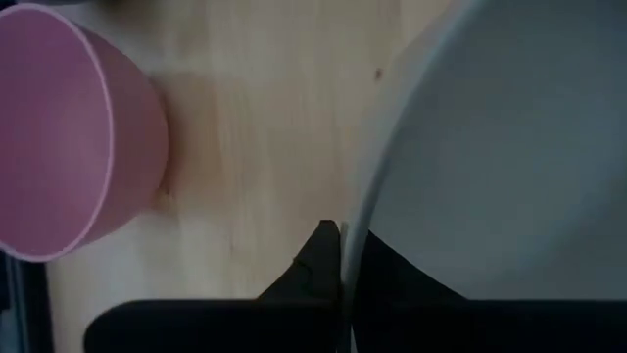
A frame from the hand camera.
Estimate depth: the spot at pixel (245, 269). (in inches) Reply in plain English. Relative to the camera, the spot at pixel (245, 269) sits at a depth of 8.3 in.
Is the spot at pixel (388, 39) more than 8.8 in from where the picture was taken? nope
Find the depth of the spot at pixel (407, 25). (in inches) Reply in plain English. Relative to the camera, the spot at pixel (407, 25) sits at a depth of 6.3 in.
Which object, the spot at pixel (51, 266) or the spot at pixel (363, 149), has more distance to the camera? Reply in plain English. Comparing the spot at pixel (363, 149) and the spot at pixel (51, 266), the more distant object is the spot at pixel (51, 266).
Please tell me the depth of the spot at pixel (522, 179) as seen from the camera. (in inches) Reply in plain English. Looking through the camera, the spot at pixel (522, 179) is about 5.2 in away.
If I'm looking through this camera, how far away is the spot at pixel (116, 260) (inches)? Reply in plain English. In this image, the depth of the spot at pixel (116, 260) is roughly 10.1 in.
